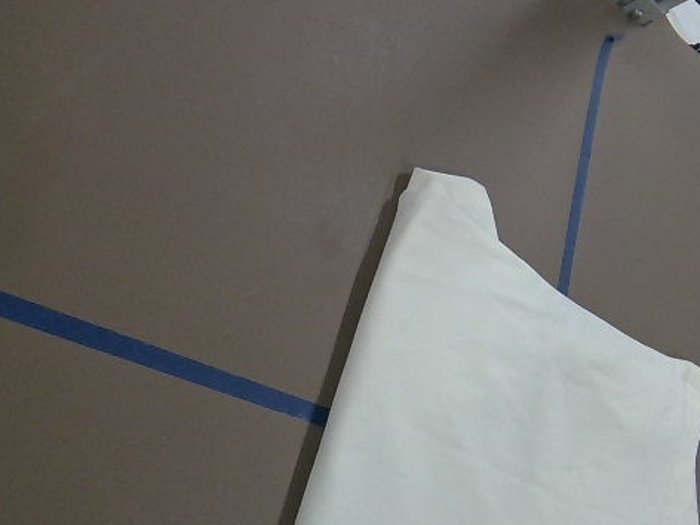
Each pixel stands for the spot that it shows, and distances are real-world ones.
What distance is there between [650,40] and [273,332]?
423 millimetres

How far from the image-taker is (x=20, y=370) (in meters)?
0.282

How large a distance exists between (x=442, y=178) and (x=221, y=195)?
0.146 m

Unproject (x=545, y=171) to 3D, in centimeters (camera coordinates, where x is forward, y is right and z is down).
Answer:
(47.8, 13.4, -6.3)

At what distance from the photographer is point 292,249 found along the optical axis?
36.0 centimetres

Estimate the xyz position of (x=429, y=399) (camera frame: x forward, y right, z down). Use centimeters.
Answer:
(39.1, 4.5, 7.8)

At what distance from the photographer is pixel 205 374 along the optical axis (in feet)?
1.060

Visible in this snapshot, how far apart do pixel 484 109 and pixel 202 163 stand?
8.03 inches

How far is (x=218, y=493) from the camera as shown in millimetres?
318

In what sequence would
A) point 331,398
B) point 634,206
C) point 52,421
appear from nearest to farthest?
1. point 52,421
2. point 331,398
3. point 634,206

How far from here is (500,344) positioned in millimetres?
428

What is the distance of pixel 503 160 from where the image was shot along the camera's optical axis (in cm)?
45.8

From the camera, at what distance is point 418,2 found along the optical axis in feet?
1.438

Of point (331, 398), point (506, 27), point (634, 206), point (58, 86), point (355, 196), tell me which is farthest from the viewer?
point (634, 206)

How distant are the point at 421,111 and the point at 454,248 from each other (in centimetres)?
8.6

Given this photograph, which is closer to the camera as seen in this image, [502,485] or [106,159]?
[106,159]

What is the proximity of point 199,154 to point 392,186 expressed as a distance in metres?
0.118

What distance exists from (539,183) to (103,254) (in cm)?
29.5

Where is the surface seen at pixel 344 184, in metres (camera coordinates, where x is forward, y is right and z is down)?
(0.386, -0.003, -0.043)

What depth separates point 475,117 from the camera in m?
0.450

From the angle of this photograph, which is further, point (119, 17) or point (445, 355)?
point (445, 355)

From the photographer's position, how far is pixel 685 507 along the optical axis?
495 millimetres

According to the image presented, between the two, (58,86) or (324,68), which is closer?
(58,86)
